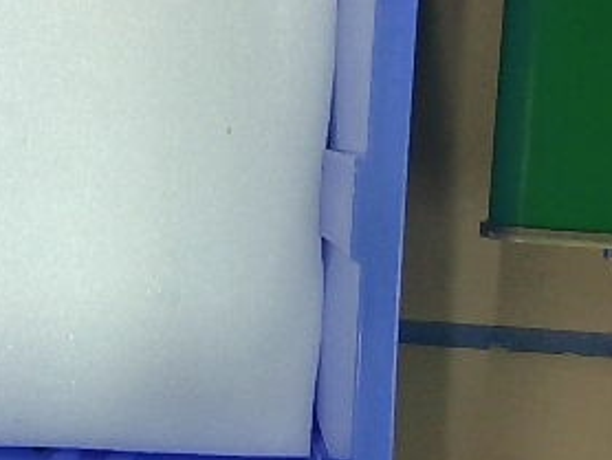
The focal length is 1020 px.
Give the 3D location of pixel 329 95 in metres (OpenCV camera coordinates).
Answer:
(0.008, -0.050, 0.379)

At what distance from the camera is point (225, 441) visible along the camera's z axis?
15.02 inches

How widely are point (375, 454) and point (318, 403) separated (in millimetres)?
96

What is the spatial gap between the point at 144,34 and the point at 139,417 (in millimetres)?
143

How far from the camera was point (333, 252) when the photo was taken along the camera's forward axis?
0.369 meters

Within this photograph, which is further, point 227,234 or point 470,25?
point 470,25

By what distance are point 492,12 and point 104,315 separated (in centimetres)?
19.4

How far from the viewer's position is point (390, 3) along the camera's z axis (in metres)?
0.276

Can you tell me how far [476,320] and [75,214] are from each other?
0.166m

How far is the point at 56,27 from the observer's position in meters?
0.370

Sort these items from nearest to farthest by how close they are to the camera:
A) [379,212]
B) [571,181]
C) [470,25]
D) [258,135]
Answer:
[379,212], [571,181], [258,135], [470,25]

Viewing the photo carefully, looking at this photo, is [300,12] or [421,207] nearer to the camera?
[300,12]

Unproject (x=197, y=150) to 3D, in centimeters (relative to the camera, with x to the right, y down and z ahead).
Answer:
(-4.1, -3.0, 37.7)

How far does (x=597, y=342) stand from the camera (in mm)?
423

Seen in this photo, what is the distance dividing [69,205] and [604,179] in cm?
18.9

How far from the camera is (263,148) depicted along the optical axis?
0.379 m

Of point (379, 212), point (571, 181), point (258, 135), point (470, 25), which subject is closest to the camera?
point (379, 212)

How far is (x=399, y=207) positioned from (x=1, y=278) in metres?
0.170

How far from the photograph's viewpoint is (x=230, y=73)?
0.376 m

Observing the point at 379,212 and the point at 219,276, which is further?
the point at 219,276

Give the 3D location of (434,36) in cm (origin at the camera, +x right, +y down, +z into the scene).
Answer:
(5.1, -7.8, 41.2)

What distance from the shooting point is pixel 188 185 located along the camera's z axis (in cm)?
37.8

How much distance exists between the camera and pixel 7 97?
0.371 meters
